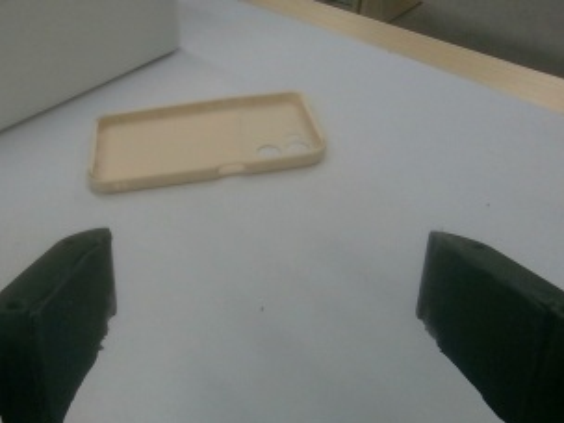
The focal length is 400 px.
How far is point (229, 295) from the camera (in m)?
0.218
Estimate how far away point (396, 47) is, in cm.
40.0
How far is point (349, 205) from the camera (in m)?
0.253
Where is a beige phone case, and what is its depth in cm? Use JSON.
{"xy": [205, 141], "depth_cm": 30.0}
